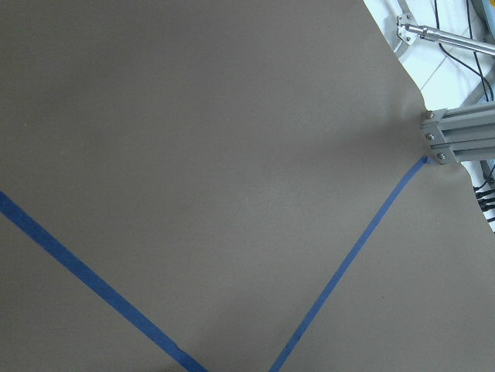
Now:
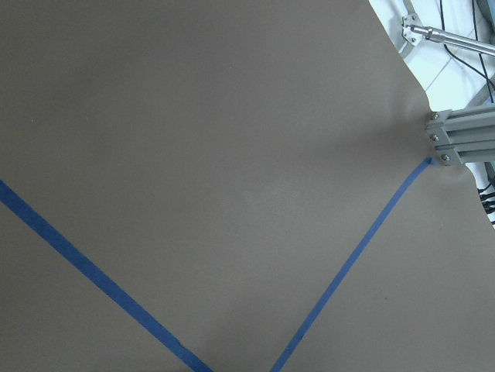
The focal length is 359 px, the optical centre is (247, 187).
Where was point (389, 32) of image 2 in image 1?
[384, 32]
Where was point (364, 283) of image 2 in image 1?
[361, 283]
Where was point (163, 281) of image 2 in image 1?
[160, 284]
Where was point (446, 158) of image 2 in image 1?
[442, 157]
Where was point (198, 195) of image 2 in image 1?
[194, 198]
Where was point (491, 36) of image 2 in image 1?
[486, 34]
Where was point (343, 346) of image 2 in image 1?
[340, 346]
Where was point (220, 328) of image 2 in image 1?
[217, 331]
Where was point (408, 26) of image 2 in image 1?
[403, 25]
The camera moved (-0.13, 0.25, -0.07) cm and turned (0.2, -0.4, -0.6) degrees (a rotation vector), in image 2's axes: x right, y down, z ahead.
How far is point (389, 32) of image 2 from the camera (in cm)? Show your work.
Match in image 1: (384, 32)
Lens distortion: small
Corrected for the turn = (384, 32) rotated by (-0.2, 0.4, 0.6) degrees = (388, 35)
Disparity in y = 35 - 32 = 3 px, too small to triangulate
Depth by eye ≈ 55.4 cm
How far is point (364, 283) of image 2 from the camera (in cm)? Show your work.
Match in image 1: (361, 283)
Lens distortion: small
Corrected for the turn = (361, 283) rotated by (-0.2, 0.4, 0.6) degrees = (363, 286)
Disparity in y = 286 - 283 = 3 px, too small to triangulate
Depth by eye ≈ 40.4 cm
